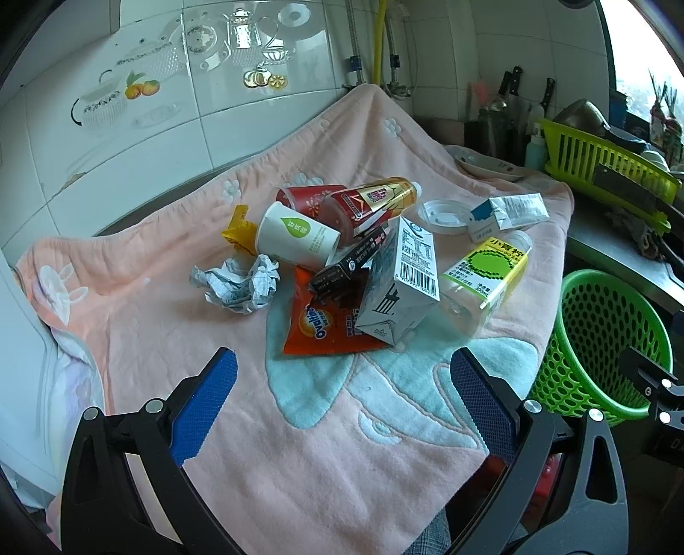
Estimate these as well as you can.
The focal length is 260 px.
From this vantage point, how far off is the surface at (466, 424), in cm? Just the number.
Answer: 14.7
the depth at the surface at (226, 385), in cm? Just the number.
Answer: 9.7
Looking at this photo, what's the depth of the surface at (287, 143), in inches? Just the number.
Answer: 18.3
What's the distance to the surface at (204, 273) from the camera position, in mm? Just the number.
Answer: 252
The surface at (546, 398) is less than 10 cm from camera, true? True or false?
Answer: false
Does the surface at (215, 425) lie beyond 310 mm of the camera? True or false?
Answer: false
